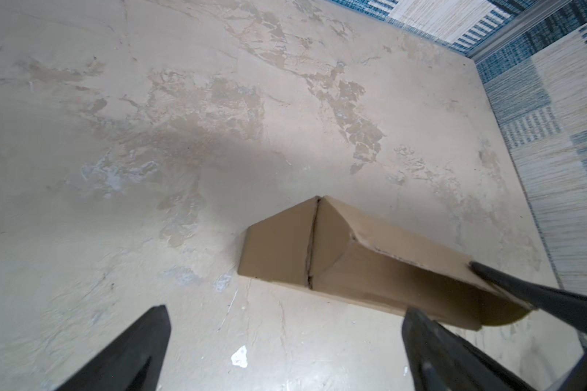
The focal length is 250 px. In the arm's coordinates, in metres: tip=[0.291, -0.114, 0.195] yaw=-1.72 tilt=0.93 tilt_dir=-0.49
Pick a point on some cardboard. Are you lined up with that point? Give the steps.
Cardboard: at (321, 247)
Where the gripper would land, going straight down: (206, 301)
Error right in the picture ≈ 0.034 m
Error up in the picture ≈ 0.030 m
Picture right, in the arm's axes = (cos(yaw), sin(yaw)) = (cos(-1.72), sin(-1.72)) = (-0.149, -0.989)
Picture up, in the arm's axes = (-sin(yaw), cos(yaw)) = (0.989, -0.149)
Move = error right · picture right + error up · picture up = 0.034 · (-0.149, -0.989) + 0.030 · (0.989, -0.149) = (0.025, -0.038) m
New position = tip + move = (0.291, -0.114) + (0.025, -0.038) = (0.316, -0.152) m
Distance to move = √(0.025² + (-0.038)²) = 0.045 m
Lined up (within 0.02 m)? 0.045 ≥ 0.02, so no
